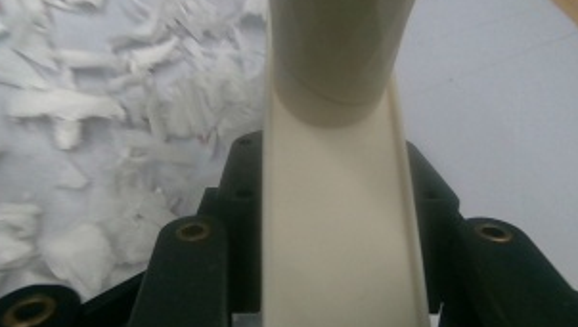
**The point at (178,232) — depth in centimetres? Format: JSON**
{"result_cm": 7.3}

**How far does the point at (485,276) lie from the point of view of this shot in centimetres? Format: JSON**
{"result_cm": 6.2}

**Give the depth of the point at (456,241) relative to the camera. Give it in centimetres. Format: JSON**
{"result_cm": 7.3}

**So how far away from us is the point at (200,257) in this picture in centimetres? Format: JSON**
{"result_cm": 6.7}

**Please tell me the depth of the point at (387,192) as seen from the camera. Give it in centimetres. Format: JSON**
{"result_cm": 8.2}

